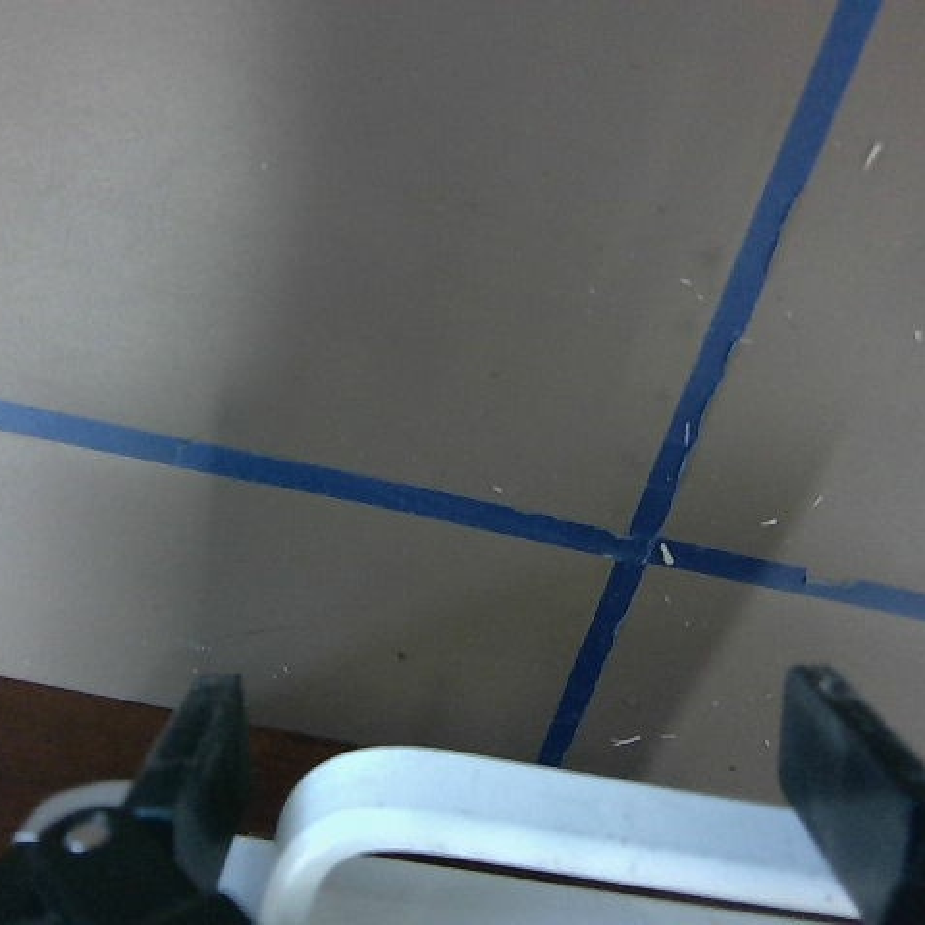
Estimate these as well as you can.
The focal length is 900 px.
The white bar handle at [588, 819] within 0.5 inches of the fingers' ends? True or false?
False

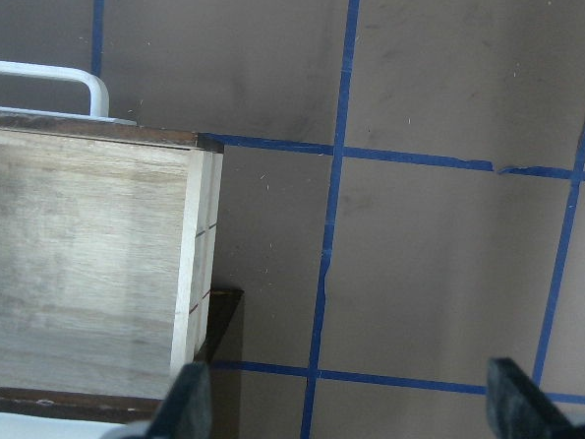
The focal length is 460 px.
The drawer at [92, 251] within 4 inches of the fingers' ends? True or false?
False

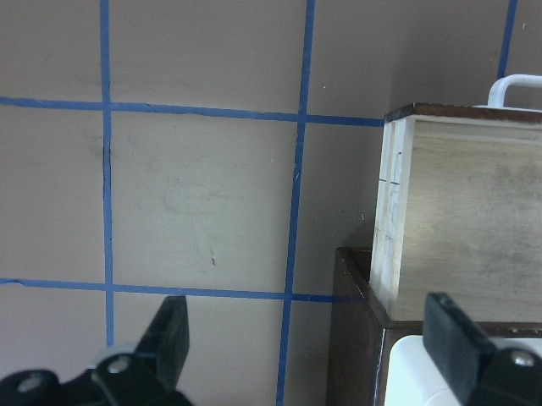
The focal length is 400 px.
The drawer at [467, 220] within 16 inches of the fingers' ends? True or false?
True

